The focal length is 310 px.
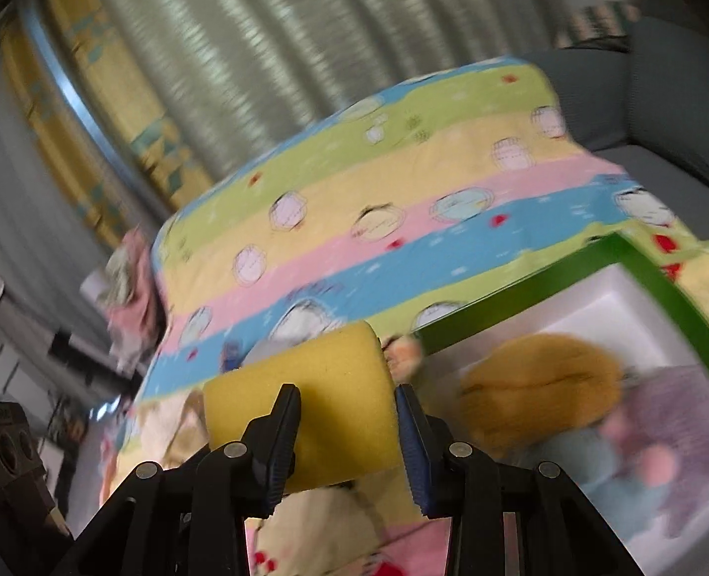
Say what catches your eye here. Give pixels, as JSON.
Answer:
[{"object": "green-edged box", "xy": [667, 291]}]

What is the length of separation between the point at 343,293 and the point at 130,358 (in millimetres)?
631

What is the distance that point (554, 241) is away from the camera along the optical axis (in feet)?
1.034

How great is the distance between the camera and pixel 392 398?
116mm

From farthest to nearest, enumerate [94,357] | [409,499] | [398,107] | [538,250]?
1. [94,357]
2. [398,107]
3. [538,250]
4. [409,499]

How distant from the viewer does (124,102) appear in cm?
70.4

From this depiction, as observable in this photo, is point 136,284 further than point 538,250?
Yes

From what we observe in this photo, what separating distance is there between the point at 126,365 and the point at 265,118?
2.817 ft

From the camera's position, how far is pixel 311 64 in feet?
2.503

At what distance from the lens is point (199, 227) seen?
632mm

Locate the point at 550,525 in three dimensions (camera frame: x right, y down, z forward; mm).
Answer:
(46, 52, 43)

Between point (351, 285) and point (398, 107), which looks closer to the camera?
point (351, 285)

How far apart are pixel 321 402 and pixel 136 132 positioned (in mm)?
1181

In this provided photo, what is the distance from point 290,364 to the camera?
129 millimetres

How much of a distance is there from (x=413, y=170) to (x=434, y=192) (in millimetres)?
59

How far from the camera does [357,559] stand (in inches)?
6.56

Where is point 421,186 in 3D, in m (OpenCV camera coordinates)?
(0.125, -0.190, 0.543)

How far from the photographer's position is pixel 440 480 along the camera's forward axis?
66mm
